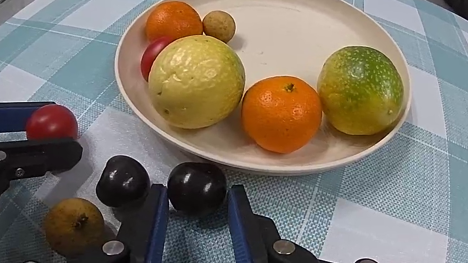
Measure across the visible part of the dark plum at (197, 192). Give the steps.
Physical size ~ 2.4 cm
Edges: (197, 162), (197, 217)
Size in pixels = 217 - 162 = 55 px
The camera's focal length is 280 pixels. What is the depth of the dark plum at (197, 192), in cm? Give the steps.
Depth = focal length * physical size / size in pixels = 280 * 2.4 / 55 = 12.2 cm
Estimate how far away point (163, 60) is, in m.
0.129
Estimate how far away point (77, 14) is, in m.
0.281
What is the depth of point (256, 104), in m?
0.129
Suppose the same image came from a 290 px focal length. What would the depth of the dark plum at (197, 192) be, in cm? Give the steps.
Depth = focal length * physical size / size in pixels = 290 * 2.4 / 55 = 12.7 cm
